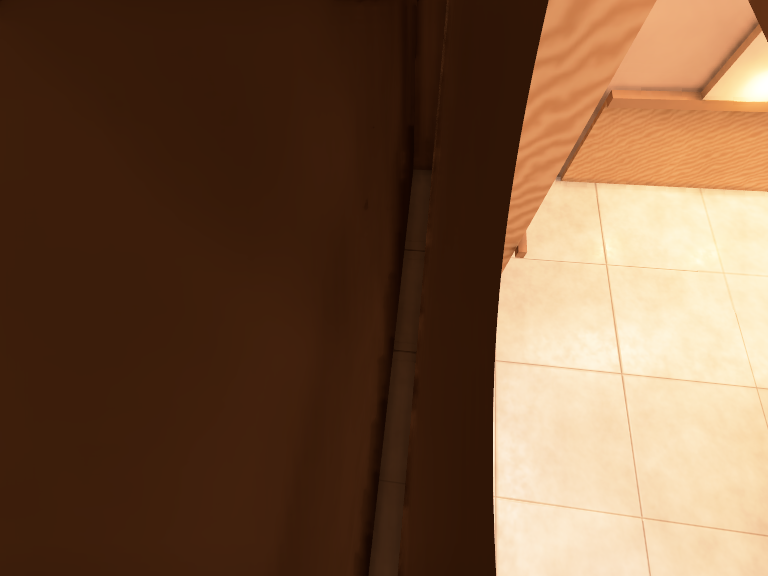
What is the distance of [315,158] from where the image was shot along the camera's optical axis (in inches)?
13.83

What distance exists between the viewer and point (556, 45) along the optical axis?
430 mm

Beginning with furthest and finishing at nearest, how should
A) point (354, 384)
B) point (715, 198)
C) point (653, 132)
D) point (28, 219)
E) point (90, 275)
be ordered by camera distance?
point (715, 198) → point (653, 132) → point (354, 384) → point (90, 275) → point (28, 219)

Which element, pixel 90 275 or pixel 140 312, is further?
pixel 140 312

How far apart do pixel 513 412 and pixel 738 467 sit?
957 mm

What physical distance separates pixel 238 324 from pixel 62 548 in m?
0.127

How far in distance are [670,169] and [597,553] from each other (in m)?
1.996

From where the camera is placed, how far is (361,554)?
1.113 metres

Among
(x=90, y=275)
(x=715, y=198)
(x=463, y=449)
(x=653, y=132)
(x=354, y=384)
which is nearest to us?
(x=463, y=449)

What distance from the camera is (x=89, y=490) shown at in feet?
0.428

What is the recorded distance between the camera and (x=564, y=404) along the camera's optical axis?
1674mm

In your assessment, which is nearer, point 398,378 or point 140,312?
point 140,312

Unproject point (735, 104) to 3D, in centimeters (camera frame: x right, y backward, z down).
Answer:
(158.2, -158.0, -82.6)

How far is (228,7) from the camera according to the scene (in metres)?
0.189

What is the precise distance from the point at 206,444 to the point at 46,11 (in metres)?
0.199

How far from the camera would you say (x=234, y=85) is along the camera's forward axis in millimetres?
201

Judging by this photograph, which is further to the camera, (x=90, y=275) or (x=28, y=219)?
(x=90, y=275)

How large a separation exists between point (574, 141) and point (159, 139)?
59.3 cm

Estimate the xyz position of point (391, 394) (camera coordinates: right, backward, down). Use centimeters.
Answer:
(3.7, -174.2, 52.9)

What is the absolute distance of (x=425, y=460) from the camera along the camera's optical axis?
7.8cm

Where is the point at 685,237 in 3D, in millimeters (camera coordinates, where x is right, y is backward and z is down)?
(1698, -1976, -284)

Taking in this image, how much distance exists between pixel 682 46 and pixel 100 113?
209.4 centimetres

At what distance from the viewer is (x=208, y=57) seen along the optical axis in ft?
0.579
